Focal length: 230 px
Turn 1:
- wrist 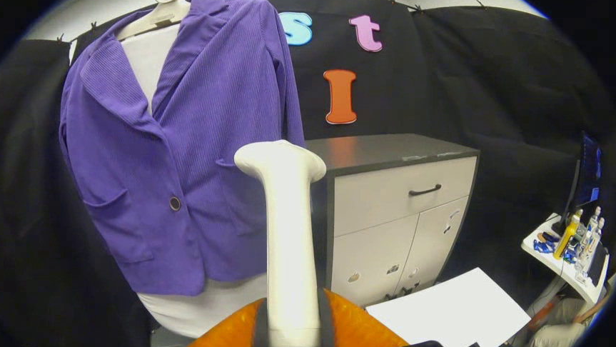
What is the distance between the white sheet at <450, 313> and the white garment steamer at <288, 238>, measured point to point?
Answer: Somewhere around 822 millimeters.
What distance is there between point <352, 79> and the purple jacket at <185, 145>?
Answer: roughly 1086 millimeters
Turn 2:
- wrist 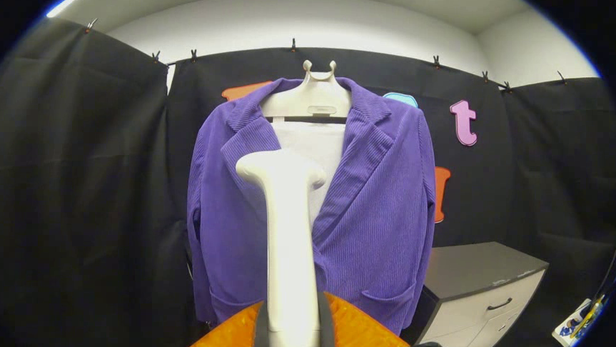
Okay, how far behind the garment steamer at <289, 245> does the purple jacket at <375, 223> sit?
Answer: Around 245 millimeters, I think.
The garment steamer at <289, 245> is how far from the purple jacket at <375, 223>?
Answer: 279 millimeters
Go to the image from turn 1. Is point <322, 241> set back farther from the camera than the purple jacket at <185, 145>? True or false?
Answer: true
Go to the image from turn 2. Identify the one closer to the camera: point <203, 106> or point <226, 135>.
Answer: Point <226, 135> is closer.
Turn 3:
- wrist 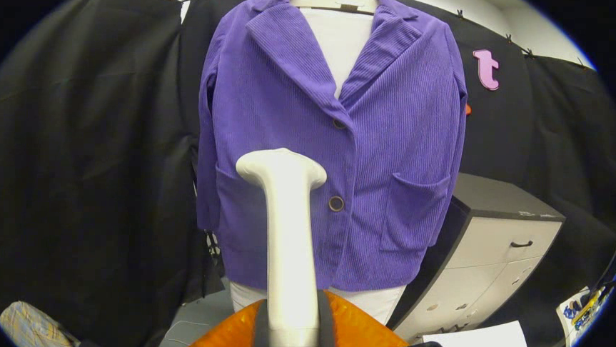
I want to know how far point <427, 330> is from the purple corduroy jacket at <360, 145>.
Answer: I'd say 773 millimeters.
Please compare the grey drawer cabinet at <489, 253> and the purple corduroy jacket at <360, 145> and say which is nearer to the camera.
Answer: Looks like the purple corduroy jacket.
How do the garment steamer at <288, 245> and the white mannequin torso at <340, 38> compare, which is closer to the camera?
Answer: The garment steamer, it seems.
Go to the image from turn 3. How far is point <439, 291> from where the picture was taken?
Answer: The depth is 458 millimeters.
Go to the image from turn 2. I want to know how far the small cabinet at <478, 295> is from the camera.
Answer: Its depth is about 364 millimeters.
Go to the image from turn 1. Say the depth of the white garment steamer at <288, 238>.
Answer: About 133 millimeters.
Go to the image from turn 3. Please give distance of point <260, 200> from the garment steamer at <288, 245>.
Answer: 226 millimeters or so.
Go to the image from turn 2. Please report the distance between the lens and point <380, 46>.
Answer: Maybe 1258 millimeters.
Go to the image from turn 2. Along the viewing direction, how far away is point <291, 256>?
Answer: About 123 millimeters from the camera.
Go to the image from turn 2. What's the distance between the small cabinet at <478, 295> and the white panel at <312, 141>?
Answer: Around 549 millimeters.
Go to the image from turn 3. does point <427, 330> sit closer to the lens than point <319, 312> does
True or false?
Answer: false
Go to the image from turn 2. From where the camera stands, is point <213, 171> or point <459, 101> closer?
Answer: The closer one is point <213, 171>.
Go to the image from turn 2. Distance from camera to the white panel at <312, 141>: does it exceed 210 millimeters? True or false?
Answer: true
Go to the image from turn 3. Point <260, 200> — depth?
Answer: About 348 millimeters.
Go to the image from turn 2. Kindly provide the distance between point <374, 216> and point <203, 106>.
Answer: My estimate is 1148 millimeters.
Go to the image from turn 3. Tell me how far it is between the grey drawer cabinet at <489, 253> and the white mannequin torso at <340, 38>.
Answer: Approximately 611 millimeters.
